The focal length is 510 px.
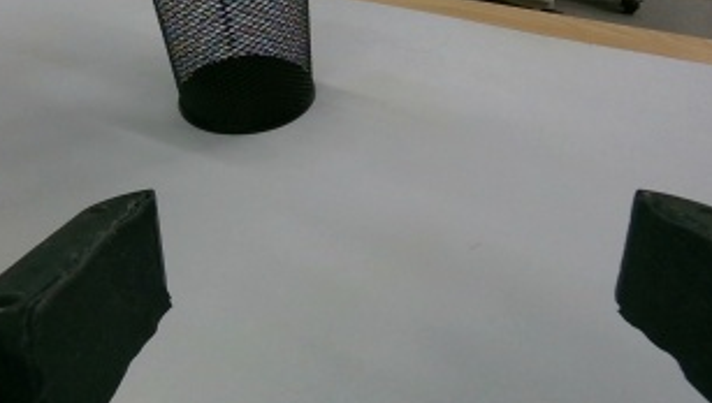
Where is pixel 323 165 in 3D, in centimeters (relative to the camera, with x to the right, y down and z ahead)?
(-1.7, -1.9, 25.7)

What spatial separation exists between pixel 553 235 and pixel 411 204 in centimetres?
6.3

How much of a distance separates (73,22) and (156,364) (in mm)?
338

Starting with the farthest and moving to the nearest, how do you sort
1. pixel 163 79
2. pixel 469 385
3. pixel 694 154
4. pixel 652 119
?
pixel 163 79 > pixel 652 119 > pixel 694 154 > pixel 469 385

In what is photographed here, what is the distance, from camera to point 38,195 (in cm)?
24.2

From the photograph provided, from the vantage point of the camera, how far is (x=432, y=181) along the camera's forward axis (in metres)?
0.25

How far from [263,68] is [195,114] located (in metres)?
0.05

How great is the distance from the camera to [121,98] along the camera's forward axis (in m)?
0.31

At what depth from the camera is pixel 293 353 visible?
180 millimetres

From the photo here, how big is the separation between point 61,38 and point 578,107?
37.1 centimetres

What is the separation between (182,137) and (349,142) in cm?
9.3

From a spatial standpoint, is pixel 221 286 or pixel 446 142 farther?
pixel 446 142

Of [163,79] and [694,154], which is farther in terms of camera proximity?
[163,79]

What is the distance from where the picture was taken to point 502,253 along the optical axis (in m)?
0.21

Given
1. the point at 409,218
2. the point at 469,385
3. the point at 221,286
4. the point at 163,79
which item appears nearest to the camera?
the point at 469,385

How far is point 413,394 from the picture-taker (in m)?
0.17

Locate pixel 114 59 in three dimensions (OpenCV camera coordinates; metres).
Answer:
(-0.171, -0.101, 0.347)

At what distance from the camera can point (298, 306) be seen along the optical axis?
0.638 ft

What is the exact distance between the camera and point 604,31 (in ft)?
1.34

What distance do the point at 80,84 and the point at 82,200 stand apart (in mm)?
123

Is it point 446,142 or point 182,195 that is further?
point 446,142

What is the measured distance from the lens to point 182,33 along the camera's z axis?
247 millimetres

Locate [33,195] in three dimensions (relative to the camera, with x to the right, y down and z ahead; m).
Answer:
(-0.158, -0.003, 0.242)
